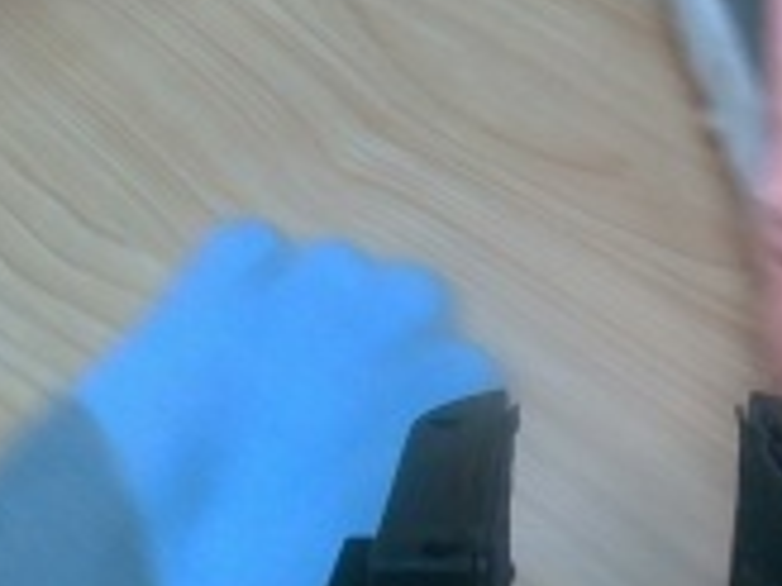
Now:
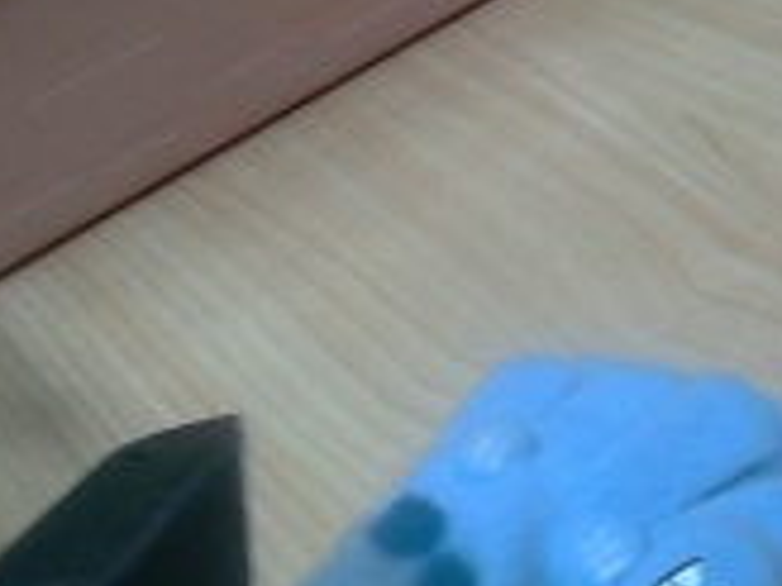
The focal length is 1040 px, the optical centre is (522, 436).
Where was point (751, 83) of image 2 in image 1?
out of view
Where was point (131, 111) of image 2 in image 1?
out of view
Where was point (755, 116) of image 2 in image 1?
out of view
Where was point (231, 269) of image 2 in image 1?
out of view
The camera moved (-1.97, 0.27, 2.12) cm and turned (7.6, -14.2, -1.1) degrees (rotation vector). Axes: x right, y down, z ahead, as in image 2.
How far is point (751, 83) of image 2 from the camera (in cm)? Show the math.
Match in image 1: out of view, so can't triangulate
Estimated depth ~ 28.3 cm
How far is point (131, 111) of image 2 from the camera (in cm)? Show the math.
Match in image 1: out of view, so can't triangulate
Estimated depth ~ 27.5 cm
